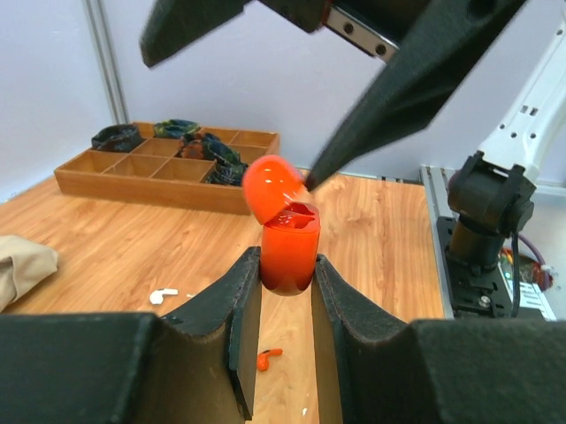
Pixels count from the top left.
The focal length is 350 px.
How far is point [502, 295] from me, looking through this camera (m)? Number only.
0.427
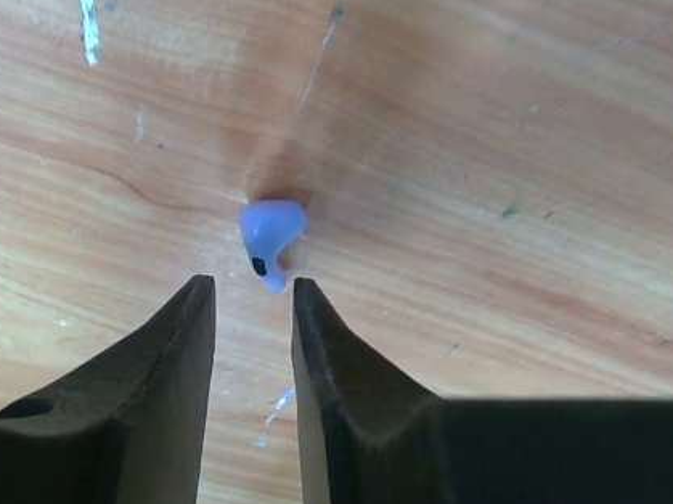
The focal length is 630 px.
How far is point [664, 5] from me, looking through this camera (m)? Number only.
0.122
